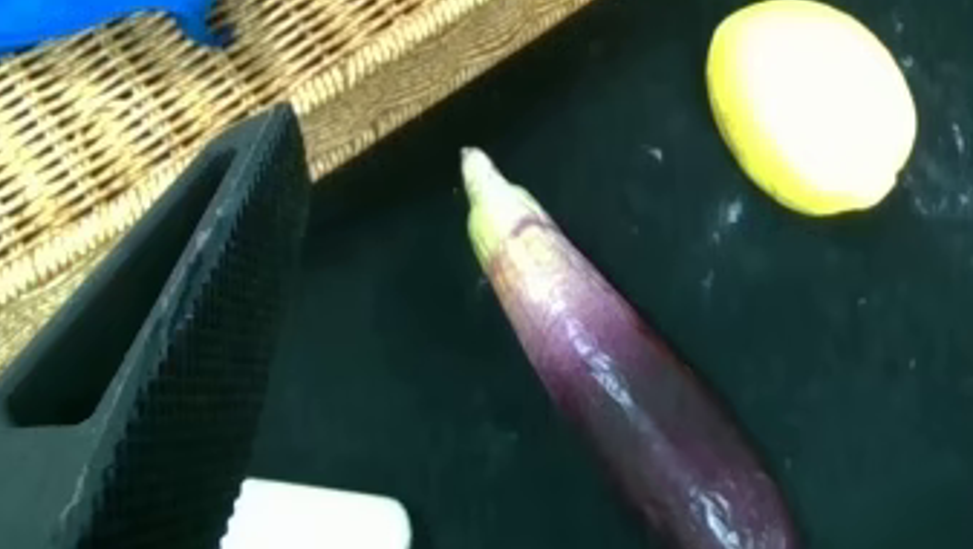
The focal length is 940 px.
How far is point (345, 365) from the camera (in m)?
0.312
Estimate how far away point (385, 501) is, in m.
0.284
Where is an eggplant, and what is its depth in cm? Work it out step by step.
Position in the image: (627, 391)
Endpoints: (566, 418), (662, 344)
Size in the image = √((662 - 566)² + (418 - 344)²) = 121 px
Physical size ≈ 3.8 cm
Distance from the camera = focal length · physical size / size in the image = 940 · 3.8 / 121 = 29.5 cm
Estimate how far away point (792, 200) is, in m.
0.326
